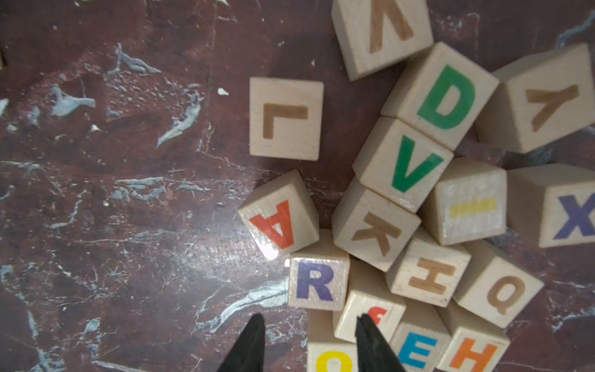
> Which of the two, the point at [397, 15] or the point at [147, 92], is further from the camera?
point at [147, 92]
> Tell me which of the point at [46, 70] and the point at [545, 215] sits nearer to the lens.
point at [545, 215]
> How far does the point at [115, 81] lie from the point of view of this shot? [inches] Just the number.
5
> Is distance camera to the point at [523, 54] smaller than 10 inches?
Yes.
